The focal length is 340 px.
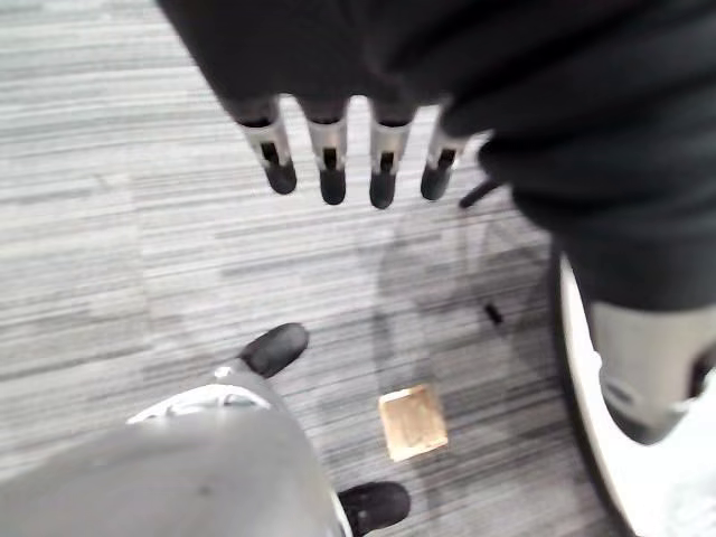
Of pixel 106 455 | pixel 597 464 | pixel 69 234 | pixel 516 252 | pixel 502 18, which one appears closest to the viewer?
pixel 502 18

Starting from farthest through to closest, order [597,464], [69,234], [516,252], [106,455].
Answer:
[516,252] > [69,234] > [597,464] > [106,455]

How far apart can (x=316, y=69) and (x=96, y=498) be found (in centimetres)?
18.8

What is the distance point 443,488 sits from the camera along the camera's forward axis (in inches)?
23.28

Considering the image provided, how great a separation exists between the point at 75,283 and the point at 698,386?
734 millimetres

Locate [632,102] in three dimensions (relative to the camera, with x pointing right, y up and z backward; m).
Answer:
(0.048, 0.032, -0.061)

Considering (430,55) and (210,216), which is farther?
(210,216)

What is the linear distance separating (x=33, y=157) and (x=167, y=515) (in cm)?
72.7

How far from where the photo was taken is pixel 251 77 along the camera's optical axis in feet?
0.29

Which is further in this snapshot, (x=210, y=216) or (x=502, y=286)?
(x=502, y=286)

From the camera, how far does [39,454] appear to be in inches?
19.78

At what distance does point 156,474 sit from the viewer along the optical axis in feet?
0.54

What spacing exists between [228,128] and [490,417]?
2.409 feet

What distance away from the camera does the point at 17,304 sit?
533 mm

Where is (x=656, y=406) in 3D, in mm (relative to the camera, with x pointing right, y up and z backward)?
(106, -47, -125)

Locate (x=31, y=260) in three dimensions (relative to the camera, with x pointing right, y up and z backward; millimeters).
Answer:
(-545, 31, -548)

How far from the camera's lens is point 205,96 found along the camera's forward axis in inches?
25.52

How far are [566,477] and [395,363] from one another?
1.256 ft

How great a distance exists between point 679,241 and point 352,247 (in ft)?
1.91

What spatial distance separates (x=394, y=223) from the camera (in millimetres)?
673

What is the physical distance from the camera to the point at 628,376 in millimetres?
121

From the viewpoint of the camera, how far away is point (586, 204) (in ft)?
0.27

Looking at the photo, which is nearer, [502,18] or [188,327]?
[502,18]
